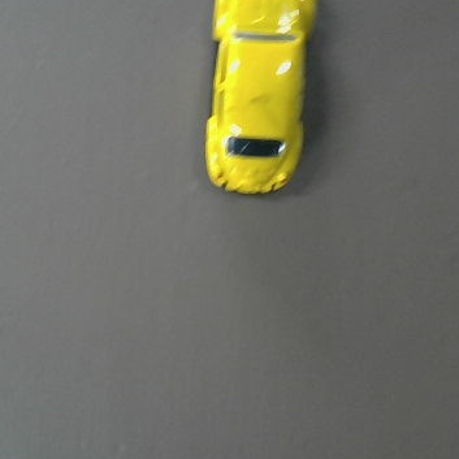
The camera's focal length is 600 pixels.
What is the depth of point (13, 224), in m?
0.331
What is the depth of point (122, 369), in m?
0.332
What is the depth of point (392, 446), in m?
0.324
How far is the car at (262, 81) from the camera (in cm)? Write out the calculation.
Real size ≈ 4.3 cm
Edge pixels: (214, 78), (303, 84)
Size in pixels = √((303 − 214)² + (84 − 78)²) = 89 px
Distance = focal length × real size / size in pixels = 600 × 4.3 / 89 = 29.0 cm
